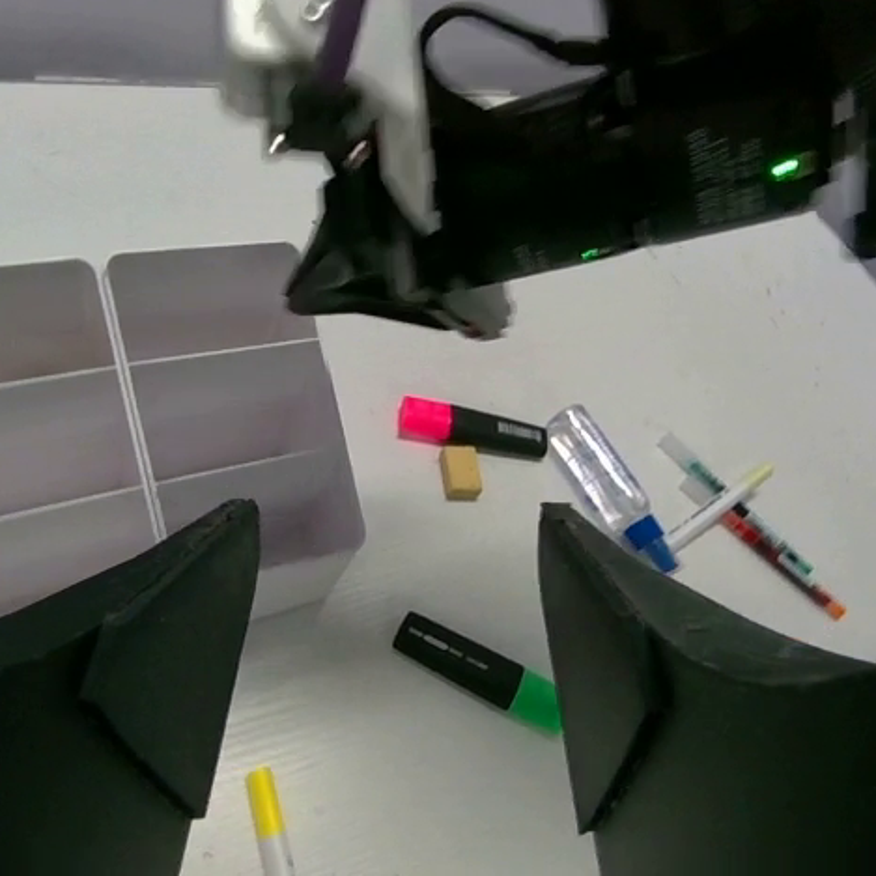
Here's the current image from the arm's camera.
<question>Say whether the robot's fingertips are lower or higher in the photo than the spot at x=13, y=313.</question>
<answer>Lower</answer>
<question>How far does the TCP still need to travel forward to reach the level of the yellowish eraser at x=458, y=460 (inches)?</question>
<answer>~8.3 in</answer>
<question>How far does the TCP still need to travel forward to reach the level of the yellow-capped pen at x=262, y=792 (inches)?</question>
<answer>~0.3 in</answer>
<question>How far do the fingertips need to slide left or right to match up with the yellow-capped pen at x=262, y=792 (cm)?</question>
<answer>Left by 7.1 cm</answer>
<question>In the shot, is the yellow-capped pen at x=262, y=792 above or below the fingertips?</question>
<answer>Below</answer>
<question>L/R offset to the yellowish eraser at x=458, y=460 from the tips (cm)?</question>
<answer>Right by 2.8 cm</answer>
